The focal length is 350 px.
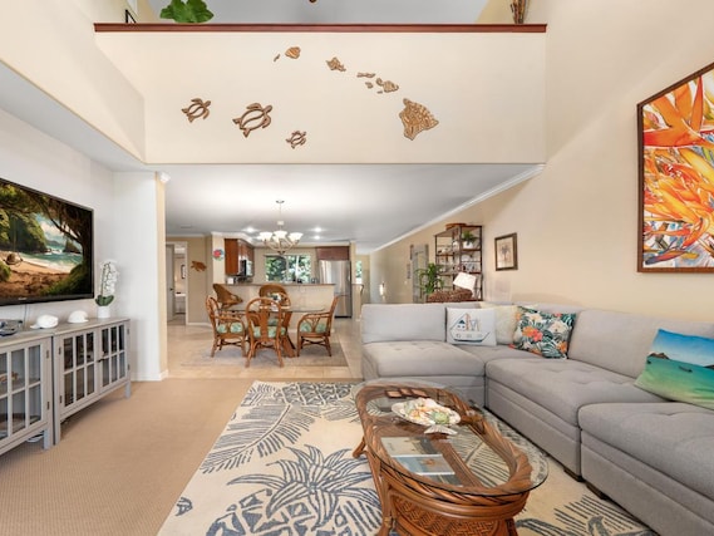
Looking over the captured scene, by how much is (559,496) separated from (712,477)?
2.37 feet

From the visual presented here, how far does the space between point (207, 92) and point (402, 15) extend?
129 inches

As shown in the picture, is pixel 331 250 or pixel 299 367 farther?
pixel 331 250

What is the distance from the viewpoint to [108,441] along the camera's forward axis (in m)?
2.41

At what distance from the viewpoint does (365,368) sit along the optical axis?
351 cm

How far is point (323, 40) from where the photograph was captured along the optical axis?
11.5 ft

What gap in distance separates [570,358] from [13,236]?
4.09 m

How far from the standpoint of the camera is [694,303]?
2.17m

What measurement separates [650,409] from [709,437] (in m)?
0.30

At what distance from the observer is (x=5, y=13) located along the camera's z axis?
1939 mm

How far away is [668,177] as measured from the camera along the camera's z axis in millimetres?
2292

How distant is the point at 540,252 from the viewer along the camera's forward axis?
3.76m

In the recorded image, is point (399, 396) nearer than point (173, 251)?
Yes

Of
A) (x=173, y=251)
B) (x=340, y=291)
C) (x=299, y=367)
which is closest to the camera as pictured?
(x=299, y=367)

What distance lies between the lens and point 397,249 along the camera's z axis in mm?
10181

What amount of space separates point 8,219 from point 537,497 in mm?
3552

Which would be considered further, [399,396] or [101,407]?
[101,407]

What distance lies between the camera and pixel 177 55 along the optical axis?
3.47 m

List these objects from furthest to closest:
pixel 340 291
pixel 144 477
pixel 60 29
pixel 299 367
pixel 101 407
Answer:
pixel 340 291, pixel 299 367, pixel 101 407, pixel 60 29, pixel 144 477

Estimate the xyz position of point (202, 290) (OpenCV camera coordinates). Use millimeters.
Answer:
(-3769, 550, 8612)

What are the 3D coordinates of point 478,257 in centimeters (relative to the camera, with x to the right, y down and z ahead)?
(183, -15, 523)

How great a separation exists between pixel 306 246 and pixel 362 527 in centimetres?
987

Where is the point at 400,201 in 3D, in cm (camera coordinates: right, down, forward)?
(69, -104, 547)
